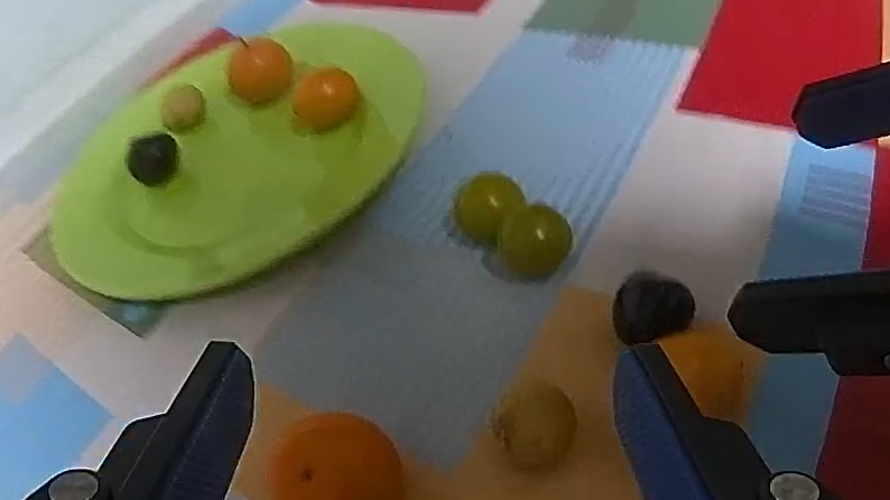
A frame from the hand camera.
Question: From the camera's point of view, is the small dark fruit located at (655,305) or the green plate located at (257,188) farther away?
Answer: green plate

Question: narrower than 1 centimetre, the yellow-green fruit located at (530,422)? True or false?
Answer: False.

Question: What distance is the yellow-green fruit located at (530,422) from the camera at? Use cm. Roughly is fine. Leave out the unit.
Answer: 19

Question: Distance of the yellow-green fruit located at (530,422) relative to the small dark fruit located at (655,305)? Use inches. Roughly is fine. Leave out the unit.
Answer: 2

